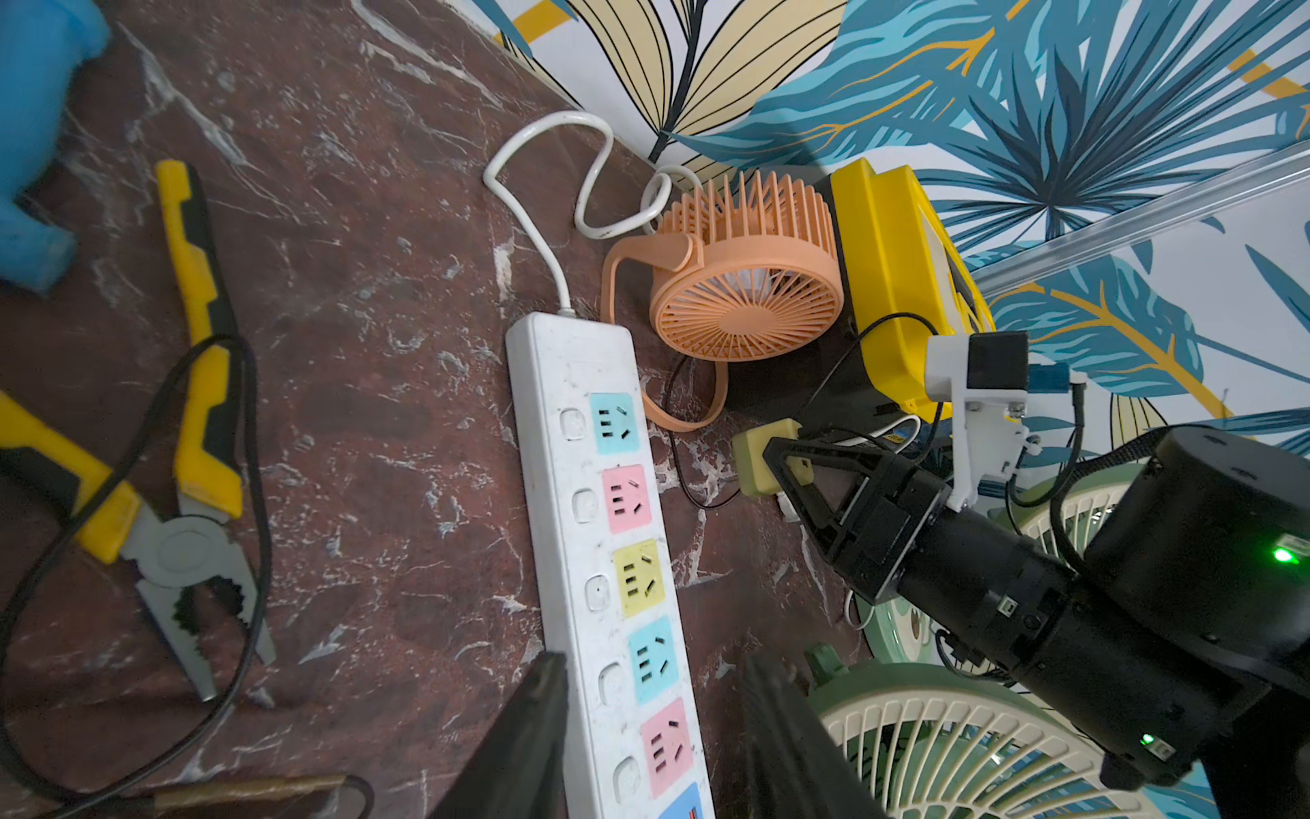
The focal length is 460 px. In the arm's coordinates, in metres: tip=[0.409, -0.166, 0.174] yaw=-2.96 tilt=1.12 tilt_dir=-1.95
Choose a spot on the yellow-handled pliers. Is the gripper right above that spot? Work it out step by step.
Yellow-handled pliers: at (184, 553)
Where the gripper would land: (382, 642)
Gap right in the image ≈ -0.070 m
Gap up in the image ≈ 0.027 m
Image right, in the arm's axes = (cos(yaw), sin(yaw)) = (cos(-2.96), sin(-2.96)) = (-0.984, -0.181)
Image up, in the arm's axes = (-sin(yaw), cos(yaw)) = (0.181, -0.984)
Move = gap right × image right + gap up × image up = -0.070 × (-0.984, -0.181) + 0.027 × (0.181, -0.984) = (0.074, -0.014) m
Goal = tip + move = (0.409, -0.166) + (0.074, -0.014) = (0.483, -0.180) m
Distance to move = √(0.074² + (-0.014)²) = 0.075 m
Lined up (within 0.02 m)? 0.075 ≥ 0.02, so no
